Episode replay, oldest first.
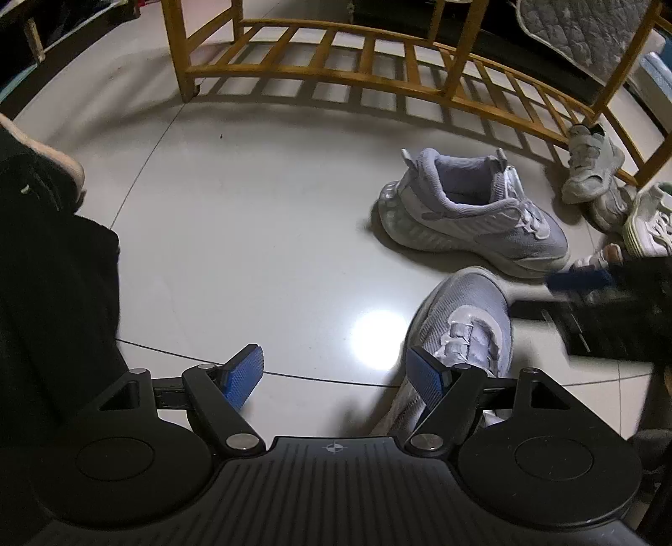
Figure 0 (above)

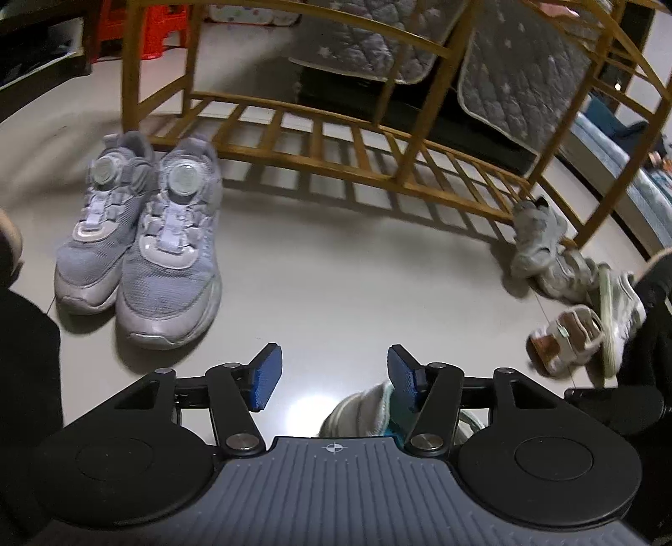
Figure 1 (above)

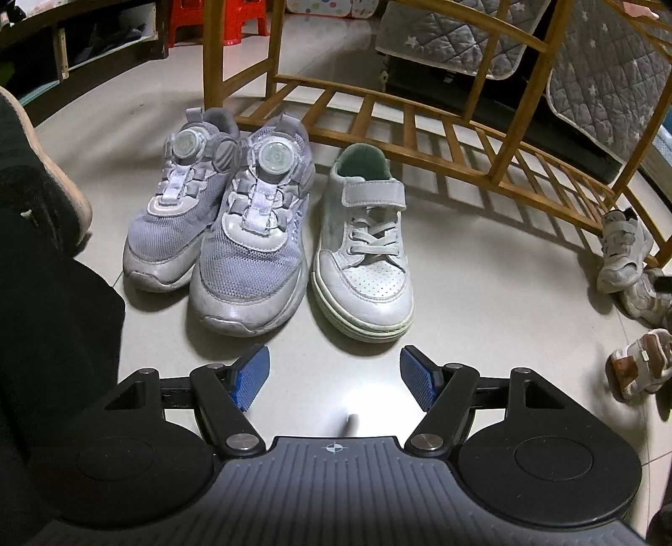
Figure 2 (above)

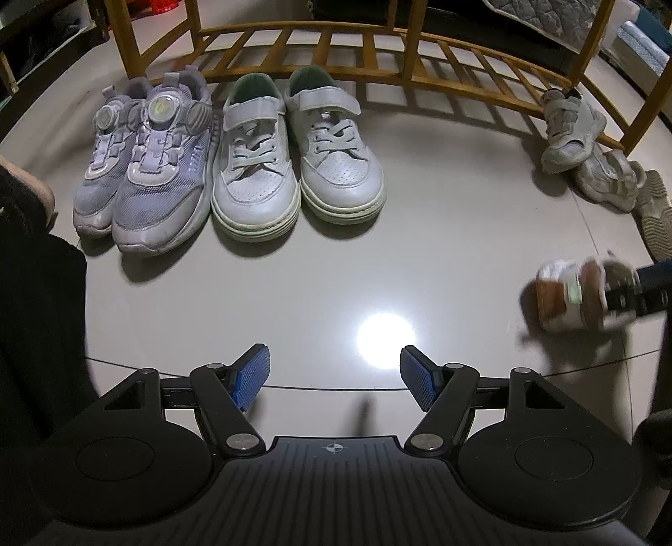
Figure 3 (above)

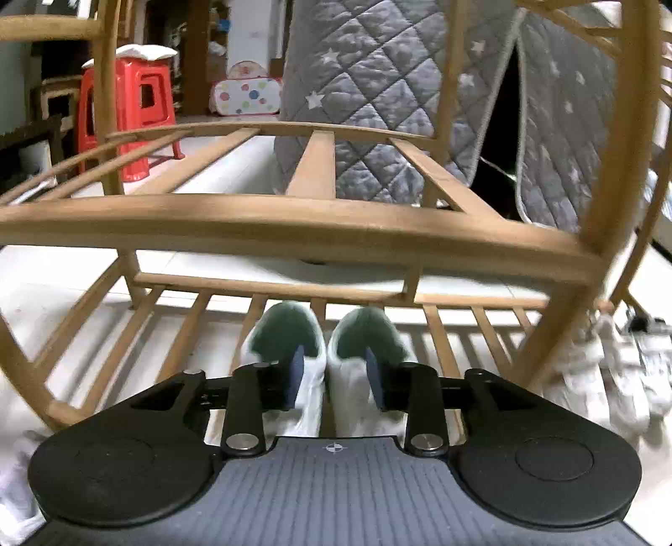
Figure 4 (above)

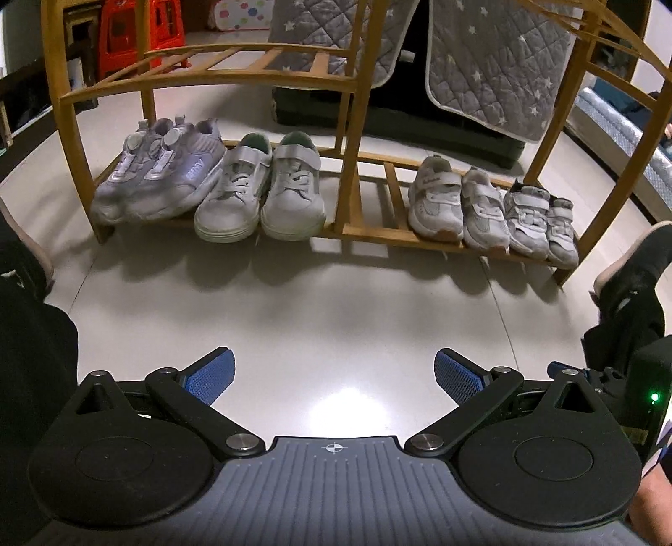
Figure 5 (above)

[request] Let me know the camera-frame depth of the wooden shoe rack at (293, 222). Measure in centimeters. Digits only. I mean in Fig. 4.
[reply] 8.2
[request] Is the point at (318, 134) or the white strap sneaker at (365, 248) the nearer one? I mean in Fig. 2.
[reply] white strap sneaker at (365, 248)
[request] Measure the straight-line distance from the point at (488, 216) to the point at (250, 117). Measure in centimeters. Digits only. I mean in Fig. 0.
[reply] 30.9
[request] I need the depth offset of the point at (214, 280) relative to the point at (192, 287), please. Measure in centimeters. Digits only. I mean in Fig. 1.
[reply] 4.2
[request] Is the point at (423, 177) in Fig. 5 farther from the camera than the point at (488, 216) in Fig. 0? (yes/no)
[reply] yes
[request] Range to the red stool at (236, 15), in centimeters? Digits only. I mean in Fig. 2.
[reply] 83.5
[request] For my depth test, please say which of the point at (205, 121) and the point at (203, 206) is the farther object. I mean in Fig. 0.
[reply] point at (205, 121)
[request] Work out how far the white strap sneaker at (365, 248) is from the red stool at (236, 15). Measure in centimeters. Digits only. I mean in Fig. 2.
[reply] 120.4
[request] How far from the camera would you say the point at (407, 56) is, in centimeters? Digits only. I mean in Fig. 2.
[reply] 48.7
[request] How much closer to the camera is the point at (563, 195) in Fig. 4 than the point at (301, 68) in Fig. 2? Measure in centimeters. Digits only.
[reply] 32.1
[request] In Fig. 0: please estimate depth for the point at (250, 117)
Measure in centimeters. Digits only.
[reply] 35.8
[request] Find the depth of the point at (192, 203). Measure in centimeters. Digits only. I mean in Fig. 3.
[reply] 24.4
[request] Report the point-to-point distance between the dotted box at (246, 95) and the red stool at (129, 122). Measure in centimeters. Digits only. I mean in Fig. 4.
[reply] 264.7
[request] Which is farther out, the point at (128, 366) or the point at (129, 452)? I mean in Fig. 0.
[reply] point at (128, 366)
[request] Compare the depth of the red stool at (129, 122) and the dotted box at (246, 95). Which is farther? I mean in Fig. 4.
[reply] dotted box
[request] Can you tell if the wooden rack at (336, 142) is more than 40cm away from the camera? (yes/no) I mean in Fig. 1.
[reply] yes
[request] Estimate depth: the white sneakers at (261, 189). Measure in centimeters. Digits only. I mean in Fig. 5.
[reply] 37.8
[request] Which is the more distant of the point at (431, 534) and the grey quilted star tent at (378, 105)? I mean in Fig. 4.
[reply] grey quilted star tent at (378, 105)
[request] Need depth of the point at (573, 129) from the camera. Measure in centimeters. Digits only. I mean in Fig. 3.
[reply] 25.8
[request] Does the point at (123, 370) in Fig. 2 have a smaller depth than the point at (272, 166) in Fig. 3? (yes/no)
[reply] yes
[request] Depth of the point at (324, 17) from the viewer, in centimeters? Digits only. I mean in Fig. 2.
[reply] 237.9
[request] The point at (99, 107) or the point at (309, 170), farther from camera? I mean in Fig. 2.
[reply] point at (99, 107)
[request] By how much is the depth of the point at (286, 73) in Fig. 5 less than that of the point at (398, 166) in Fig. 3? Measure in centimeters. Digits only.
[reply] 6.7
